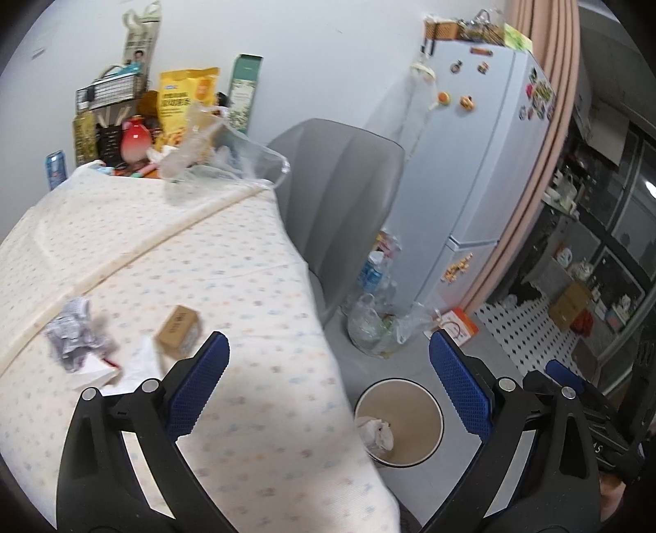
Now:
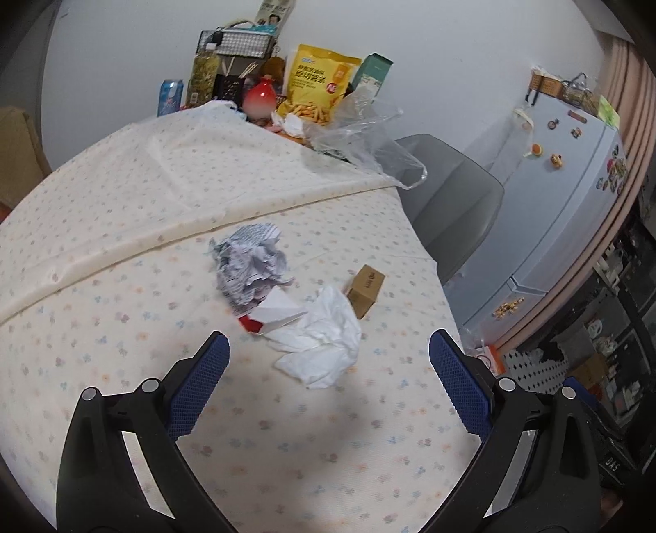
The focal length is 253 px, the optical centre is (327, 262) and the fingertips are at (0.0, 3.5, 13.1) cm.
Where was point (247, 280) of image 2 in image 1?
[63, 354]
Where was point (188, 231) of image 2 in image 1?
[53, 313]
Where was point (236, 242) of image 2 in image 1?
[58, 322]
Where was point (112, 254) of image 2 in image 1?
[13, 348]
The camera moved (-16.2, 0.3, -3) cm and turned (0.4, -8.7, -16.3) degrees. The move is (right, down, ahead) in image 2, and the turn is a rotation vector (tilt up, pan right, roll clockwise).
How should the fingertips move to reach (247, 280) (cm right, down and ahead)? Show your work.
In image 1: (63, 354)
Lens distortion: too large to triangulate
Estimated depth ≈ 16.5 cm
Right of the camera ≈ -5.4 cm
Down from the camera ≈ 1.2 cm
Offset = (right, down, depth) - fingertips = (-5.4, 1.2, 16.5) - (0.0, 3.5, 13.1) = (-5.4, -2.3, 3.4) cm
Between the fingers? no
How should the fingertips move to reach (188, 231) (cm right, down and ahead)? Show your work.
In image 1: (53, 313)
Lens distortion: too large to triangulate
Estimated depth ≈ 24.1 cm
Right of the camera ≈ -15.0 cm
Down from the camera ≈ -3.3 cm
Offset = (right, down, depth) - fingertips = (-15.0, -3.3, 24.1) - (0.0, 3.5, 13.1) = (-15.0, -6.8, 11.0) cm
Between the fingers? no
